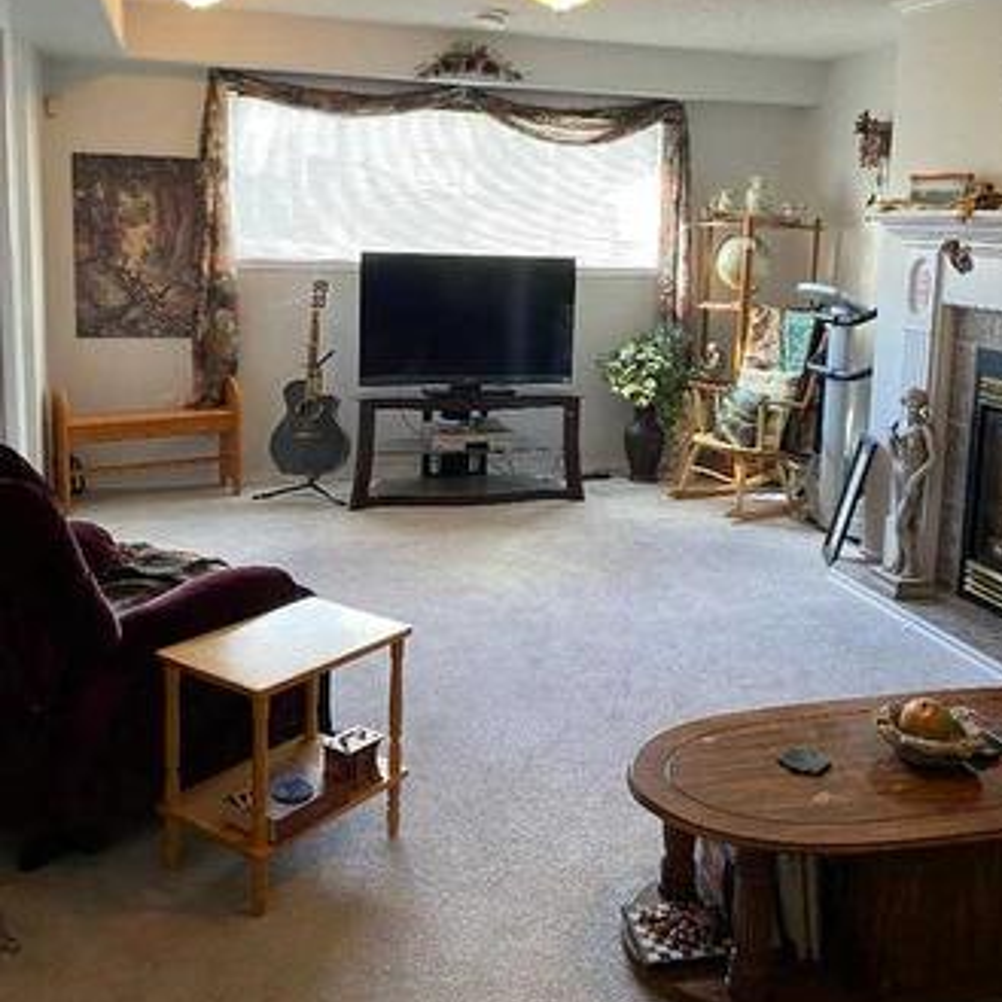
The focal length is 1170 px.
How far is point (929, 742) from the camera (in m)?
2.430
